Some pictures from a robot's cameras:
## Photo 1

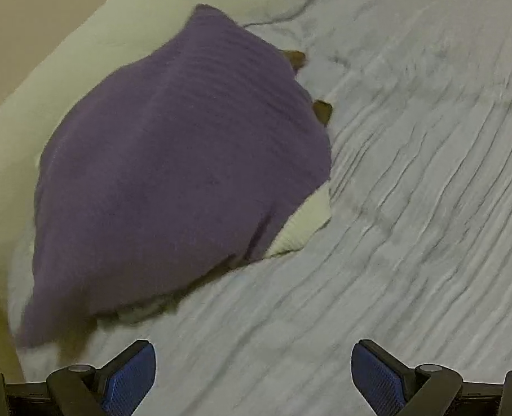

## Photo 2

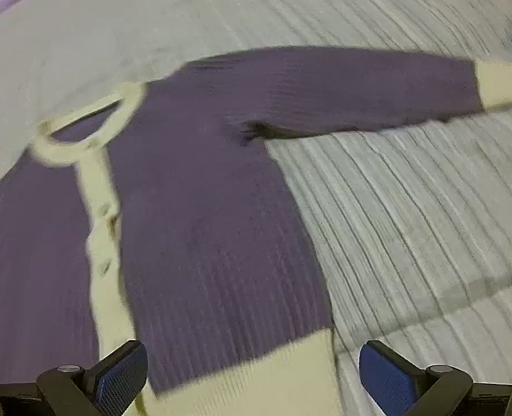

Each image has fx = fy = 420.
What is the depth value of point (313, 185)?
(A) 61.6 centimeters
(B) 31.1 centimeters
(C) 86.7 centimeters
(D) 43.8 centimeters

D

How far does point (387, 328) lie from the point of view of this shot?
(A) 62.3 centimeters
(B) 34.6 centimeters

B

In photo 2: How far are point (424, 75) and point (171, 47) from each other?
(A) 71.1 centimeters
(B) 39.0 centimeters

B

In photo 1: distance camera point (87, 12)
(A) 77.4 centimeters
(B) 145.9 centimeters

A

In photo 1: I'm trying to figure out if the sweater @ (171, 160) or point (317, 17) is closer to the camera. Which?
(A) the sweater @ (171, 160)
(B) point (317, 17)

A

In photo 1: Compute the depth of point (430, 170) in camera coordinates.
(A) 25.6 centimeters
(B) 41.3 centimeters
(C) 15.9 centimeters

B

